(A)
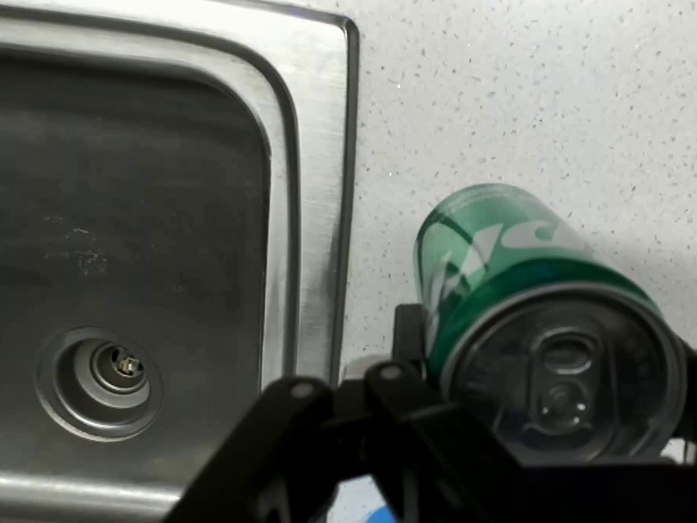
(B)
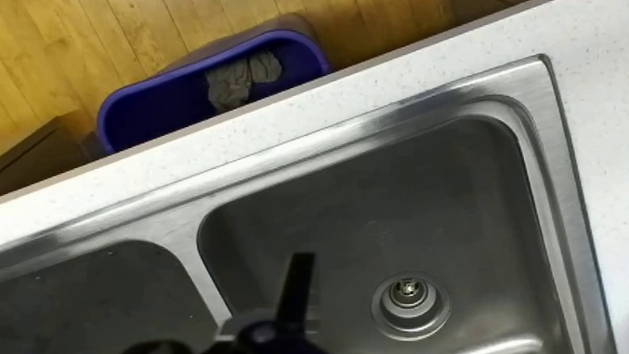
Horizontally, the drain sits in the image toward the right.
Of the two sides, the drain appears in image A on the left.
